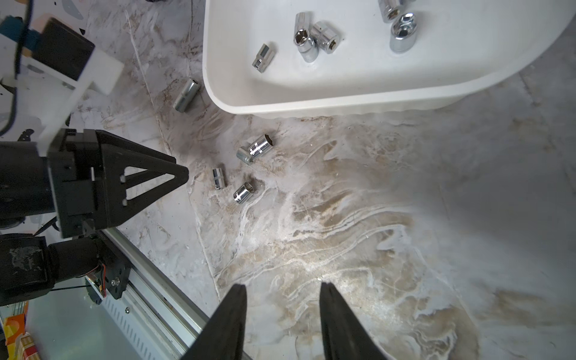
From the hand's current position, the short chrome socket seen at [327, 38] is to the right.
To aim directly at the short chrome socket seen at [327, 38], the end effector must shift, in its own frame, up.
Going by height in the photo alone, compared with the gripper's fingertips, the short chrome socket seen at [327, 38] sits higher.
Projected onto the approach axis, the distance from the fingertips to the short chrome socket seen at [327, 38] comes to 6.6in.
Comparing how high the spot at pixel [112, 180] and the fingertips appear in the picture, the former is higher.
